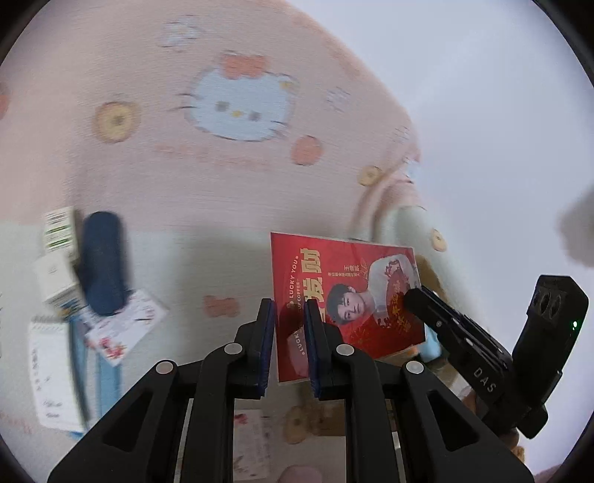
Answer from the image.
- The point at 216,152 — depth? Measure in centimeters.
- About 33.2 centimeters.
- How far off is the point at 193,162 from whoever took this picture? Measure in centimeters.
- About 32.1 centimeters.
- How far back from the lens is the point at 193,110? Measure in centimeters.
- About 26.8 centimeters.
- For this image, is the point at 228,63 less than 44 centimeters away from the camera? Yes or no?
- Yes.
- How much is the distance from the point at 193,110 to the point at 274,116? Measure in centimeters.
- About 13.5 centimeters.
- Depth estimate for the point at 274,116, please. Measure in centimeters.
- About 33.8 centimeters.
